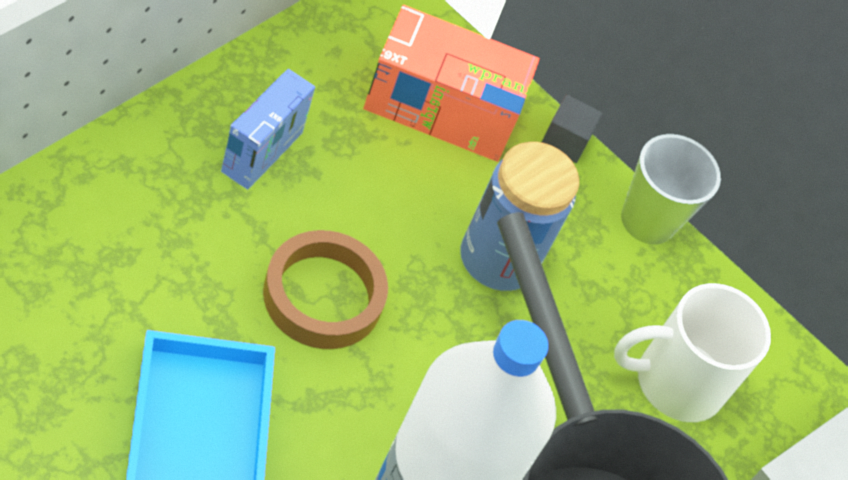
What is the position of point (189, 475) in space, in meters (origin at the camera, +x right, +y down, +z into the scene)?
(-0.175, 0.176, 1.172)

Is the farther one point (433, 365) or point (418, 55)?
point (418, 55)

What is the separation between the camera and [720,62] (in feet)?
5.677

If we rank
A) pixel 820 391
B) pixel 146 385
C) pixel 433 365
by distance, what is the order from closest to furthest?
1. pixel 433 365
2. pixel 146 385
3. pixel 820 391

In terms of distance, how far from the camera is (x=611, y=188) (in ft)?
4.668

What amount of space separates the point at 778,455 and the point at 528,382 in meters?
0.435

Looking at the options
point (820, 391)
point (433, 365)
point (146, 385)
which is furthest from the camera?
point (820, 391)

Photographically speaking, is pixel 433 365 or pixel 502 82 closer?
pixel 433 365

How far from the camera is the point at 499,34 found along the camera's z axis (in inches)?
77.60

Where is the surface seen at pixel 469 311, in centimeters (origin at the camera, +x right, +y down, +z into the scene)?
(3.8, 6.0, 131.4)

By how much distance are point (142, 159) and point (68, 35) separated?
15.0 cm

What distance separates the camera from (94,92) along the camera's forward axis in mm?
1300

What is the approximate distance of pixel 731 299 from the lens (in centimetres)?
128.0

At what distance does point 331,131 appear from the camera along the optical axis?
1385 millimetres

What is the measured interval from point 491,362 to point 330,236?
37.5 centimetres

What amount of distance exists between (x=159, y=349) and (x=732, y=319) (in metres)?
0.467

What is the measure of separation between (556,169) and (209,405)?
1.082 ft

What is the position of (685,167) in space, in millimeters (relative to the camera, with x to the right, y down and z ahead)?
(231, -64, 1385)

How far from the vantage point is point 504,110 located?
1.353m

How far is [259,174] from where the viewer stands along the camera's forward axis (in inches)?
52.44

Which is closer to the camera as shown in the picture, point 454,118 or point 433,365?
point 433,365

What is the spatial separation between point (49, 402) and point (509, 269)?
15.13 inches

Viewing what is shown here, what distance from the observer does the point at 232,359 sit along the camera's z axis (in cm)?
123.1
